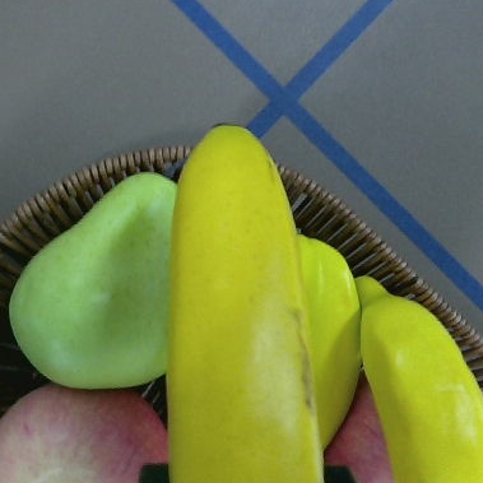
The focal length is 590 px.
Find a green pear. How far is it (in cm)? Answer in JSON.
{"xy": [89, 296], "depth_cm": 22.5}
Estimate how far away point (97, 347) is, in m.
0.222
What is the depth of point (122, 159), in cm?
26.3
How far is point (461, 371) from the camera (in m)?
0.211
